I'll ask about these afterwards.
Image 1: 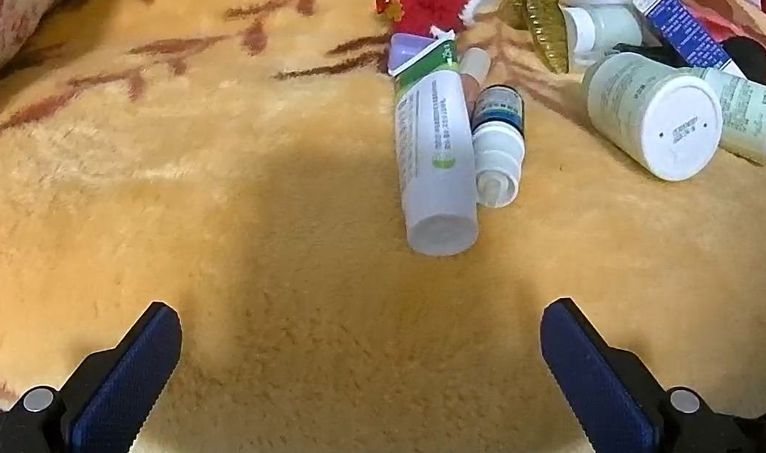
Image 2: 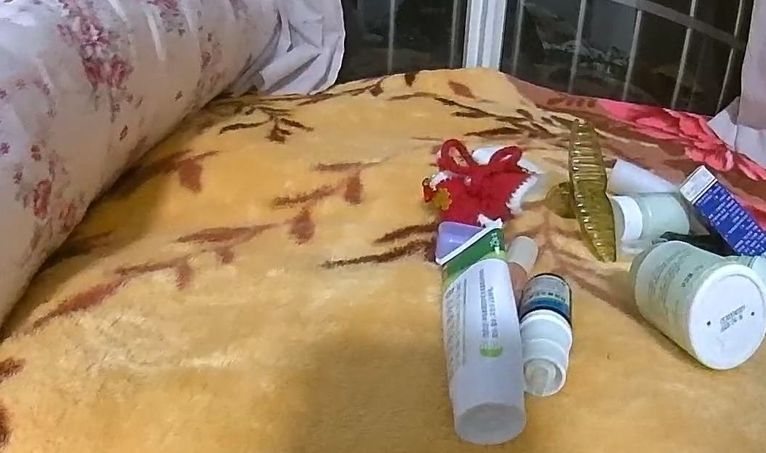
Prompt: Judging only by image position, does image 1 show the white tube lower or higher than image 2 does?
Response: higher

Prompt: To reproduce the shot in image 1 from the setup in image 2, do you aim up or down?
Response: down

